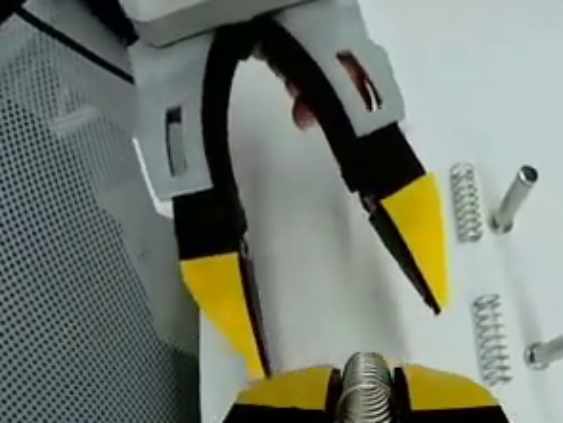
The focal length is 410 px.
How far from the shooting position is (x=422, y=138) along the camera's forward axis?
275 millimetres

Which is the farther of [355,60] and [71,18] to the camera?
[71,18]

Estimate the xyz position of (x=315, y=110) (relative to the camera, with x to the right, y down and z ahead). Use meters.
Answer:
(0.012, -0.038, 0.147)

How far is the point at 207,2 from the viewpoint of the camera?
11.9 centimetres

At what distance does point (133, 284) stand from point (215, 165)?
0.429 ft

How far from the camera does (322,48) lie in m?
0.136

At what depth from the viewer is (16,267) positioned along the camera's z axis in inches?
6.64

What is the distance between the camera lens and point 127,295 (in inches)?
9.02

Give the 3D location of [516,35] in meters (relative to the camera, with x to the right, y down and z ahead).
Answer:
(0.221, -0.172, 0.317)

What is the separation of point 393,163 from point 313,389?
0.080 meters

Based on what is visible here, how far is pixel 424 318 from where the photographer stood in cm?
21.4

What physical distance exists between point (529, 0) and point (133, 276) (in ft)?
1.526

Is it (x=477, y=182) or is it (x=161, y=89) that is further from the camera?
(x=477, y=182)

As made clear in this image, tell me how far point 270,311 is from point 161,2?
17.6cm

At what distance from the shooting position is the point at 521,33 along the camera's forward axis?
317mm

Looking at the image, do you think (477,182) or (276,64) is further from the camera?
(477,182)

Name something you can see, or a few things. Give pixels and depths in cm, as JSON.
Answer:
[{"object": "small metal spring", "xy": [370, 389], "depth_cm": 10.7}]

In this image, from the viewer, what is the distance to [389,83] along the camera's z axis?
0.137 m
